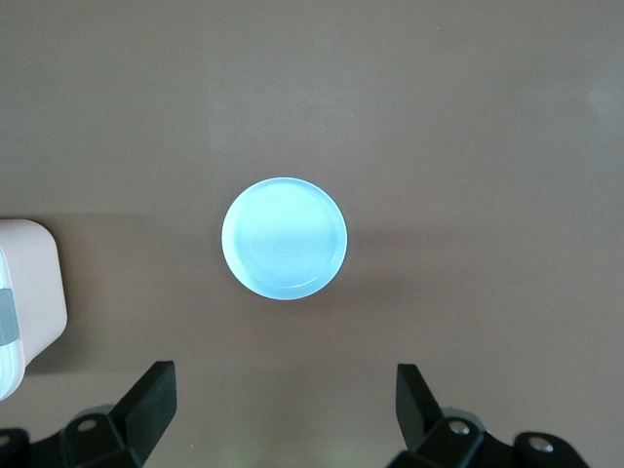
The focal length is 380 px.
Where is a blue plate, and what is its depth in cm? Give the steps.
Position in the image: (284, 237)
Edge pixels: (221, 238), (346, 238)
Span in the image = 346 - 221 = 125 px
True span: about 18.5 cm
Depth = focal length * true span / span in the image = 380 * 18.5 / 125 = 56.2 cm
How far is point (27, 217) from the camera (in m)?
0.57
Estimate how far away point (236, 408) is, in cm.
62.6
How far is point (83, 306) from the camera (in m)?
0.59
